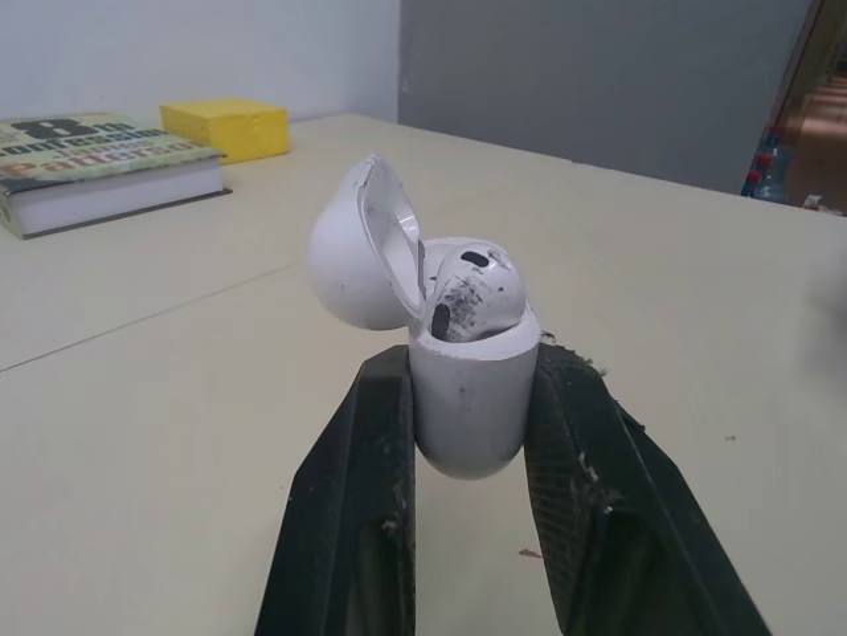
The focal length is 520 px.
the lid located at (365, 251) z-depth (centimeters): 7
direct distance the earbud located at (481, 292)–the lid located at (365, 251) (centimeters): 2
